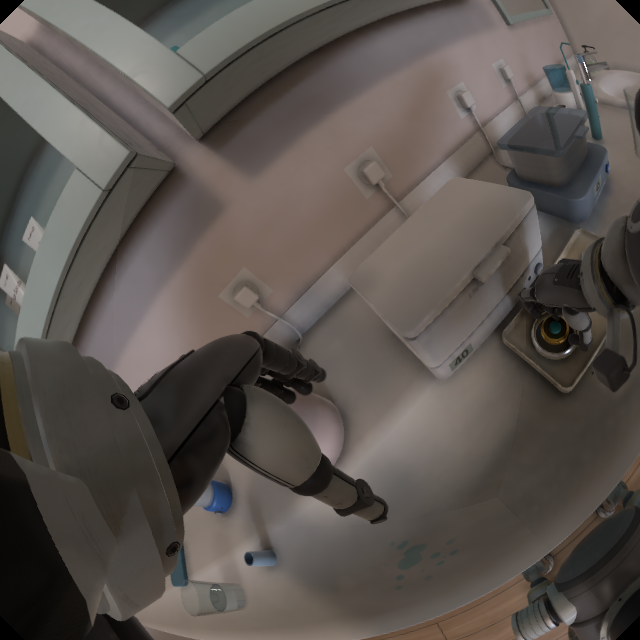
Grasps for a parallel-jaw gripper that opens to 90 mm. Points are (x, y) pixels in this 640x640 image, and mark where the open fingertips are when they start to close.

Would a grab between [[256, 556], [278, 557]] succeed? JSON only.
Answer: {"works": true}

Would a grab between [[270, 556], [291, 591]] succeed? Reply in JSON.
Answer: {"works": false, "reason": "finger_hits_object"}

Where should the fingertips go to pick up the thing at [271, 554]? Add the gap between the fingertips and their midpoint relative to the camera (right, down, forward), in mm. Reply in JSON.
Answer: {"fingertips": [[259, 540], [274, 575]], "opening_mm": 70, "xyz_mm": [-84, 376, 289]}

